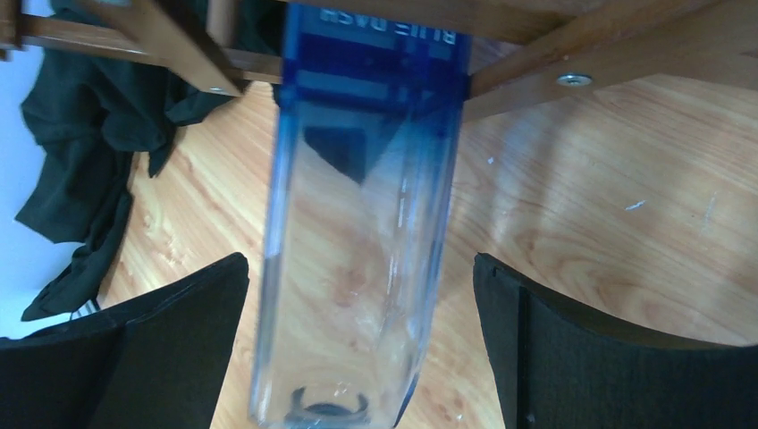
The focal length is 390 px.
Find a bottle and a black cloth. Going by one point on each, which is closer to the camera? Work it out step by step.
Bottle: pixel (374, 91), depth ≈ 11.7 cm
Black cloth: pixel (106, 107), depth ≈ 33.8 cm
Depths: 11.7 < 33.8
Closer: bottle
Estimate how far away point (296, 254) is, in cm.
12.4
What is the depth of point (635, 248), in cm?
15.6
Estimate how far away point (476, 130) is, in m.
0.195
